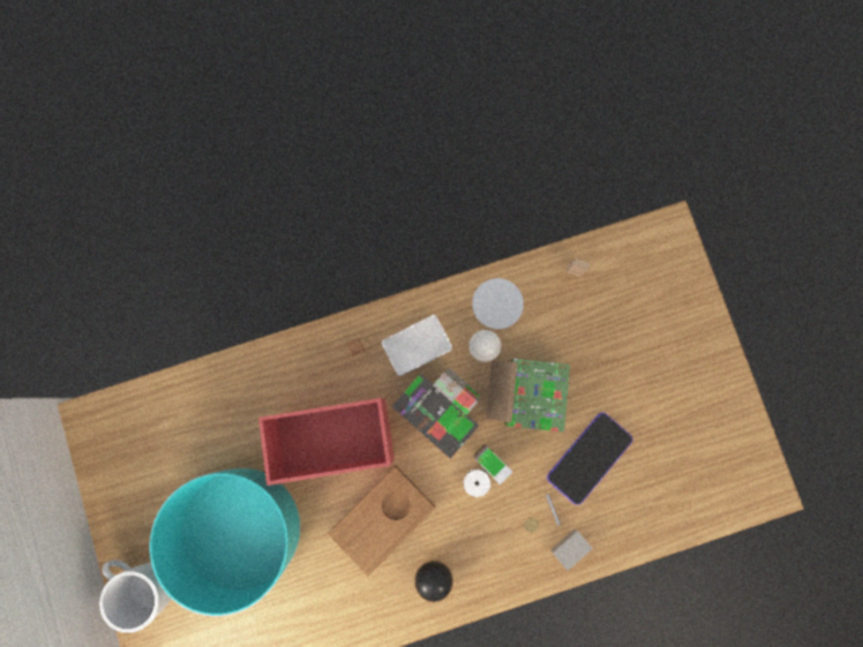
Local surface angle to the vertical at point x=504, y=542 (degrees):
90
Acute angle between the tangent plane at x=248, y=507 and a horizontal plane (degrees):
0
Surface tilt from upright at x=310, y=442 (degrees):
90
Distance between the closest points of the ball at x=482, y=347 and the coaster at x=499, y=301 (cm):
1.6
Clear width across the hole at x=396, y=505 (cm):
5.1
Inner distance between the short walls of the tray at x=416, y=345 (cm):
10.7
